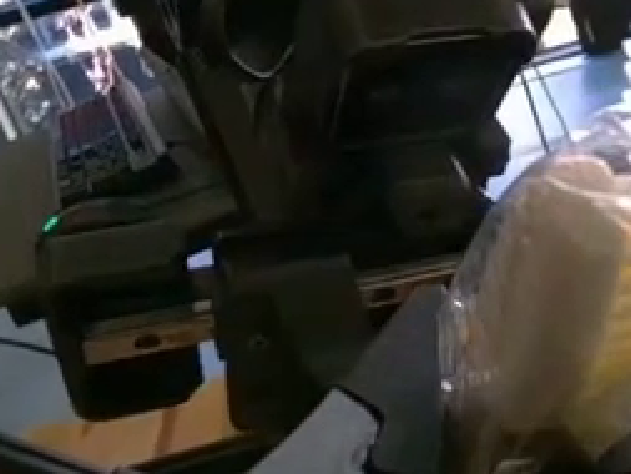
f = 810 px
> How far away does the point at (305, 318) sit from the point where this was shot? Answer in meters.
0.190 meters
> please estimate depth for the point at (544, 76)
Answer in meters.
3.529 meters
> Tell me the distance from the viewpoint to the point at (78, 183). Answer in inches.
40.9 inches
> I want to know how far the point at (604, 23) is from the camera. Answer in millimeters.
3324 millimeters
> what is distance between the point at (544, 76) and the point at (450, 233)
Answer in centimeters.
353.9 centimeters
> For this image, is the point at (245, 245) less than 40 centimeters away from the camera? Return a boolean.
true
